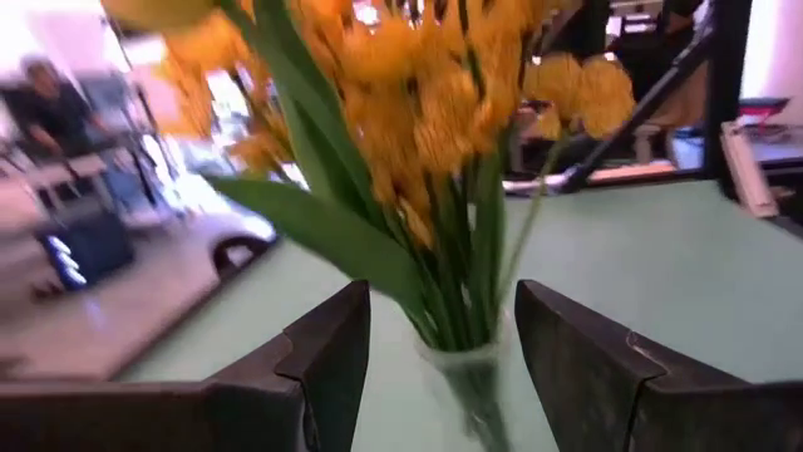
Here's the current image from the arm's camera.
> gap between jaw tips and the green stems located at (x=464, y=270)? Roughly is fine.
About 0.03 m from the green stems located at (x=464, y=270).
